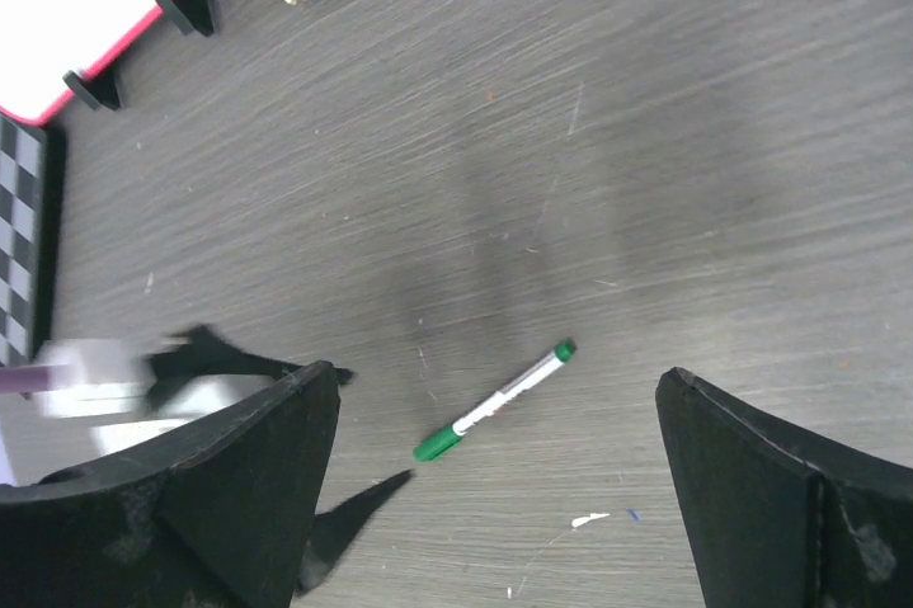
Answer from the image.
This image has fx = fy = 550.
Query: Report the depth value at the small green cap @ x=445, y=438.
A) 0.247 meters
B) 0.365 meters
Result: B
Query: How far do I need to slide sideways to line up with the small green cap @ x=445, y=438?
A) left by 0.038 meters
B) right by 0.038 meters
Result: A
